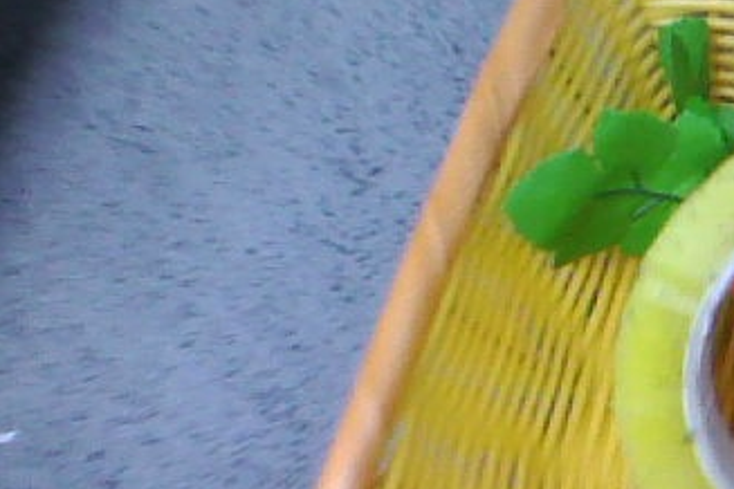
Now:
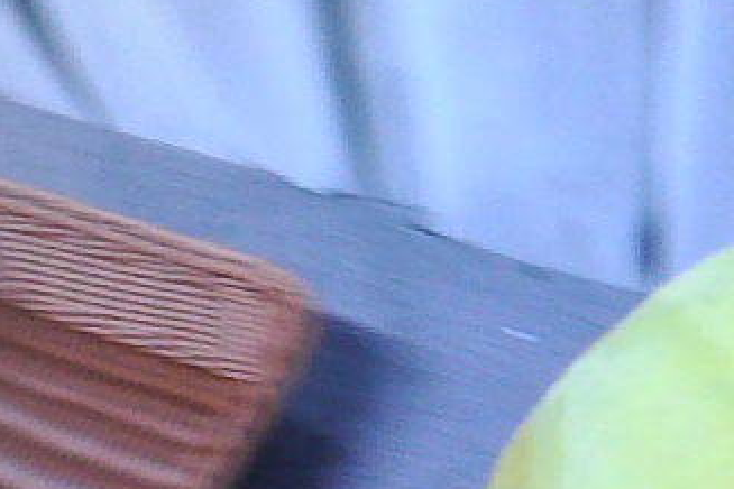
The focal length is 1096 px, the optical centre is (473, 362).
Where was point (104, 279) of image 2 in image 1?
out of view
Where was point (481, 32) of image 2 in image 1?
out of view
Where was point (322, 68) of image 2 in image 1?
out of view
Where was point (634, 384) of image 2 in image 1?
moved
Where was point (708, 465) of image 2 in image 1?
moved
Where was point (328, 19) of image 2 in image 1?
out of view
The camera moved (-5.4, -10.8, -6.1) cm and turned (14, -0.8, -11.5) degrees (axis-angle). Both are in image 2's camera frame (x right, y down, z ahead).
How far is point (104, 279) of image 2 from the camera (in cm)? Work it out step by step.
Same point in image 1: out of view, so can't triangulate
Depth: about 51.4 cm
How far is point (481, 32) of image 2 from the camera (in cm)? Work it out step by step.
Same point in image 1: out of view, so can't triangulate
Depth: about 44.5 cm
